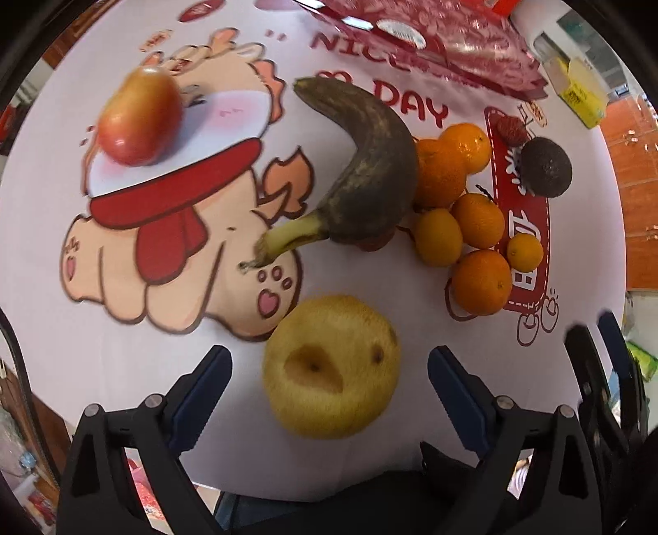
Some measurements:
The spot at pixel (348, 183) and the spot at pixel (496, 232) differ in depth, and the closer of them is the spot at pixel (348, 183).
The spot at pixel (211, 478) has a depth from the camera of 14.2 centimetres.
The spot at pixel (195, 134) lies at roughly 13.9 centimetres from the camera.
